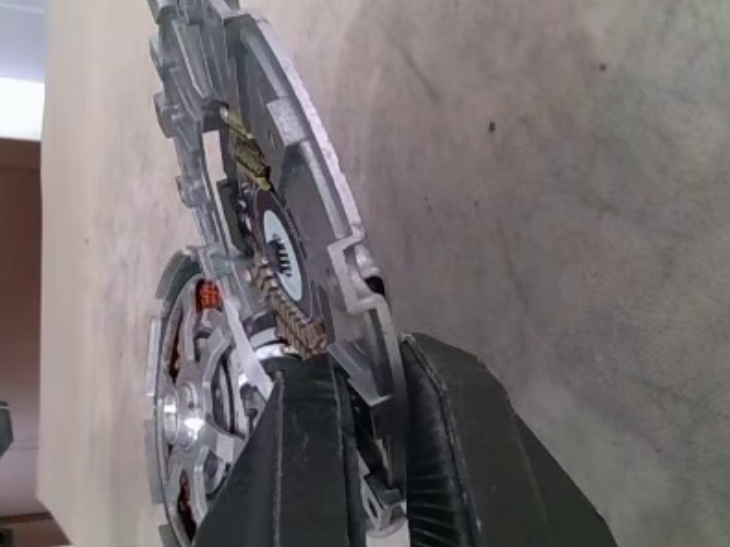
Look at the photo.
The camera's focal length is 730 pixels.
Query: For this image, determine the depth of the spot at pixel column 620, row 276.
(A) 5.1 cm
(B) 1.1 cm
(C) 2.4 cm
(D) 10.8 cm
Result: D
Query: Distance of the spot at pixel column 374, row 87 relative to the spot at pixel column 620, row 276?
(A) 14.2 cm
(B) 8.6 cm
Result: B
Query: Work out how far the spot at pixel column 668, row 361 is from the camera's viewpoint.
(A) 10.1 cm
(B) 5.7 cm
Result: A
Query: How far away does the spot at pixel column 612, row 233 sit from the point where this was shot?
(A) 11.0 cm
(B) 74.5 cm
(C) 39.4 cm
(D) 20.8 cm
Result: A
